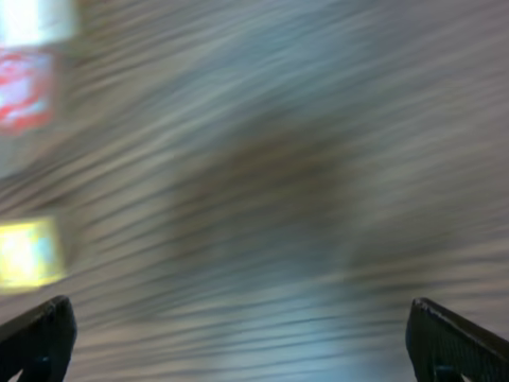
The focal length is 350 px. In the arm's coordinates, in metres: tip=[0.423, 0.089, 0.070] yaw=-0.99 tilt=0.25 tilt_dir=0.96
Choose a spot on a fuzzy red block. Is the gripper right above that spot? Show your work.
Fuzzy red block: pixel (6, 86)
Where the gripper would land: (253, 230)
Offset right in the image ≈ -0.099 m
Offset up in the image ≈ 0.066 m
Image right, in the arm's axes = (cos(yaw), sin(yaw)) = (cos(-0.99), sin(-0.99)) = (0.549, -0.836)
Image up, in the arm's axes = (-sin(yaw), cos(yaw)) = (0.836, 0.549)
Move = offset right · image right + offset up · image up = -0.099 · (0.549, -0.836) + 0.066 · (0.836, 0.549) = (0.001, 0.119) m
New position = tip + move = (0.423, 0.089) + (0.001, 0.119) = (0.424, 0.208) m
Distance to move = √(0.001² + 0.119²) = 0.119 m
Lined up (within 0.02 m)? 0.119 ≥ 0.02, so no
